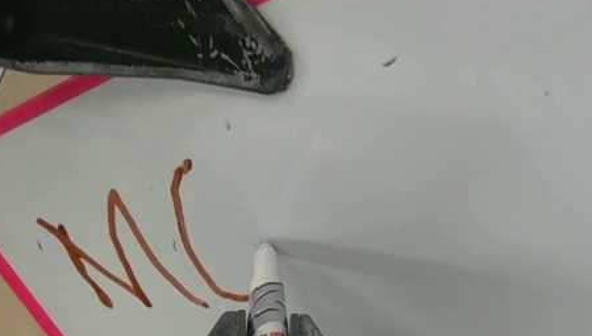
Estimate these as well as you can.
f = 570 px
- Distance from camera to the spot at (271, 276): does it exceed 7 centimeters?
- yep
